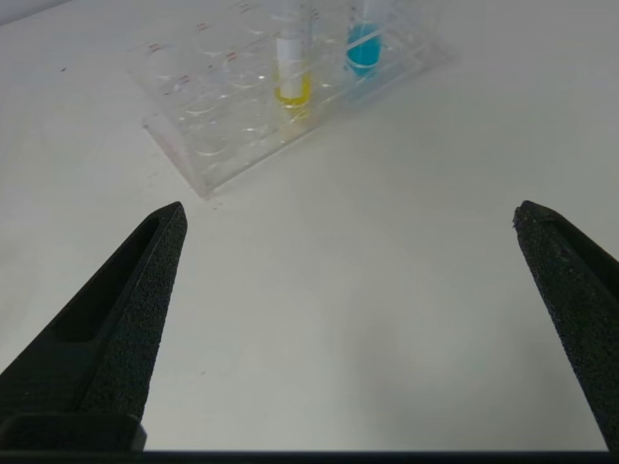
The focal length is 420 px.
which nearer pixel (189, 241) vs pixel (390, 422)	Pixel (390, 422)
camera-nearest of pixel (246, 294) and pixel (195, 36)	Pixel (246, 294)
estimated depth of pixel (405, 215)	33 cm
